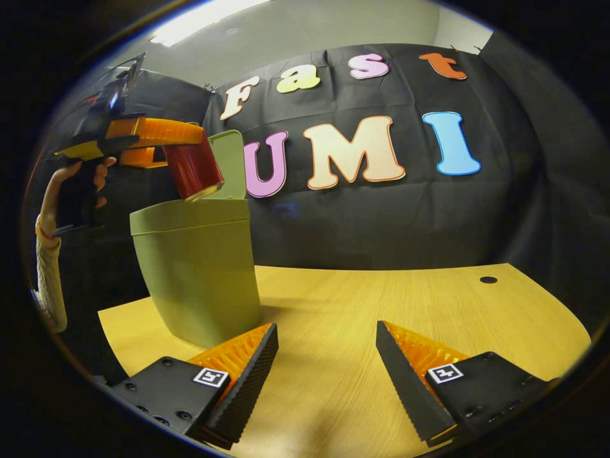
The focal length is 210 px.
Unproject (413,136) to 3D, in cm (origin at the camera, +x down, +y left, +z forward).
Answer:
(-39.0, -38.2, 58.6)

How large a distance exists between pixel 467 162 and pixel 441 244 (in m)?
0.354

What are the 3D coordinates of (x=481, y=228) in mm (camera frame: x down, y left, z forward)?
(-7, -598, 494)

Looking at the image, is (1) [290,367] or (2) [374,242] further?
(2) [374,242]

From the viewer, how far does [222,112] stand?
102.9 centimetres

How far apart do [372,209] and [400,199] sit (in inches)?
4.28

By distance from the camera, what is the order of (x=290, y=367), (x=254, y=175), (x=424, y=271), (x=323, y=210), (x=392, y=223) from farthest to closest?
(x=254, y=175), (x=323, y=210), (x=392, y=223), (x=424, y=271), (x=290, y=367)

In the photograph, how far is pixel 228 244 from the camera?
31.8 cm

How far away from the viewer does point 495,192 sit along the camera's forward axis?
0.457m

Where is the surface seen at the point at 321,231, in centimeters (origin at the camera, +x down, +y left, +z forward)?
(1.2, -6.3, 75.3)

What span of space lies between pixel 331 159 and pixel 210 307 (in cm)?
67.9

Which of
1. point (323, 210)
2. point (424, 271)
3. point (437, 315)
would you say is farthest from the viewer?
point (323, 210)

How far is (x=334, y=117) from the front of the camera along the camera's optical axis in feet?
2.353

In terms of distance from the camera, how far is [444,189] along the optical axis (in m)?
0.551

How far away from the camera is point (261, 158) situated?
86.9 cm

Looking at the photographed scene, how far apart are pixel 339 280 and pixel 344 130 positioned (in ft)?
2.084

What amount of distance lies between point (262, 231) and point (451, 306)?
2.518 ft

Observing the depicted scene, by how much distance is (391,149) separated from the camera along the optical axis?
62.6 centimetres

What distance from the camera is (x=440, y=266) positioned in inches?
22.36

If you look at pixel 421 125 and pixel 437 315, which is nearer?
pixel 437 315

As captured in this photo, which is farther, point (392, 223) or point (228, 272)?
point (392, 223)

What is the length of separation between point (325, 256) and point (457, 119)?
822 mm

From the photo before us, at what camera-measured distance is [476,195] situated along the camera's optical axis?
0.495m
